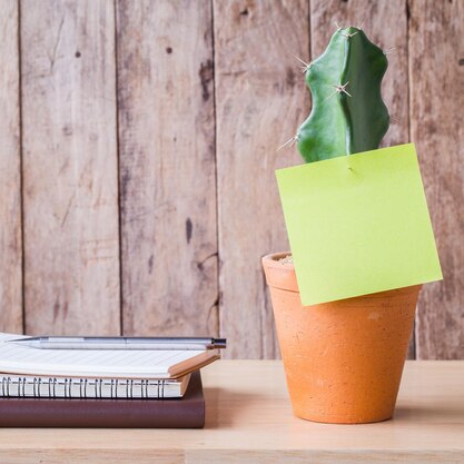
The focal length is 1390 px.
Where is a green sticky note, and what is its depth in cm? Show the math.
Pixel: (358, 225)
Edge pixels: (285, 219), (432, 229)
Span in the image = √((432 − 285)² + (229 − 219)²) = 147 px
True span ≈ 7.9 cm
Depth = focal length × true span ÷ span in the image = 1390 × 7.9 ÷ 147 = 74.7 cm
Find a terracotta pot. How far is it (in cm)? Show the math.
Pixel: (341, 348)
Edge pixels: (265, 257), (392, 413)
Span in the image = √((392 − 265)² + (413 − 257)²) = 201 px
True span ≈ 10.9 cm
Depth = focal length × true span ÷ span in the image = 1390 × 10.9 ÷ 201 = 75.4 cm
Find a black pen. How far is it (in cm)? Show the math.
Pixel: (120, 343)
Edge pixels: (7, 341), (225, 343)
Span in the image = √((225 − 7)² + (343 − 341)²) = 218 px
True span ≈ 13.2 cm
Depth = focal length × true span ÷ span in the image = 1390 × 13.2 ÷ 218 = 84.2 cm
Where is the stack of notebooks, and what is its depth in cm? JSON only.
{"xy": [27, 386], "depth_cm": 76.2}
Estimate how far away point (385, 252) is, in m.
0.738
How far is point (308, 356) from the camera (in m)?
0.754
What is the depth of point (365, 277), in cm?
73.6
